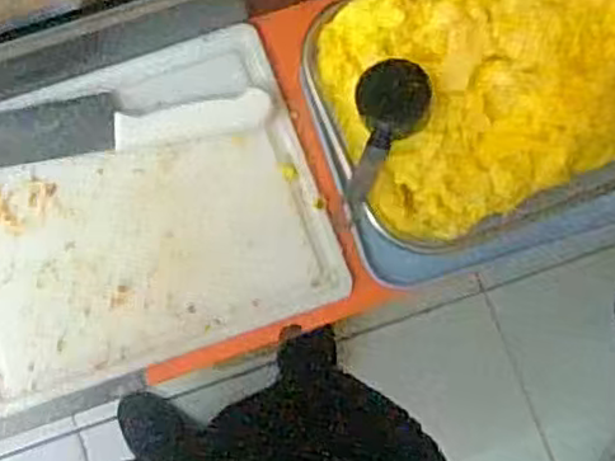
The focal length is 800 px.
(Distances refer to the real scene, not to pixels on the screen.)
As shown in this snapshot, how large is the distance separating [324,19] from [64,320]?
0.32 metres

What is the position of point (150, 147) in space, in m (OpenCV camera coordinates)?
(-0.130, -0.069, 0.657)

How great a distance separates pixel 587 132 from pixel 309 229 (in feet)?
0.74

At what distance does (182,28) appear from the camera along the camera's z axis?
0.67 metres

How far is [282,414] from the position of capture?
0.61 metres

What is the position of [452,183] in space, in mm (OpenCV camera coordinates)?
(106, -37, 657)

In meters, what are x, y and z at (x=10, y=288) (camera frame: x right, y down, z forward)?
(-0.239, 0.049, 0.622)

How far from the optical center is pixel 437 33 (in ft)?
2.15

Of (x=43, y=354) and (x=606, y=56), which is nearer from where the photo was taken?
(x=43, y=354)

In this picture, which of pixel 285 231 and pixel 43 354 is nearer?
pixel 43 354

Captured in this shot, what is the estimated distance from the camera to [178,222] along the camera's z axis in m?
0.66

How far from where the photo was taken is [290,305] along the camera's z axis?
67.2 cm

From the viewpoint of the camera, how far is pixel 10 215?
631 millimetres

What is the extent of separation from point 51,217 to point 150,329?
0.12 meters

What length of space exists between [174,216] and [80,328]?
0.12m

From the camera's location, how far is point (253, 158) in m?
0.68

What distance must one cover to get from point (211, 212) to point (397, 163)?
151mm

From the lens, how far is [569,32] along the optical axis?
2.254 feet

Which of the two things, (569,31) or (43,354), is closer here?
(43,354)

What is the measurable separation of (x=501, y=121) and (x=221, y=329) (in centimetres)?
27.3

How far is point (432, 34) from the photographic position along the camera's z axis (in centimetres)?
65.5
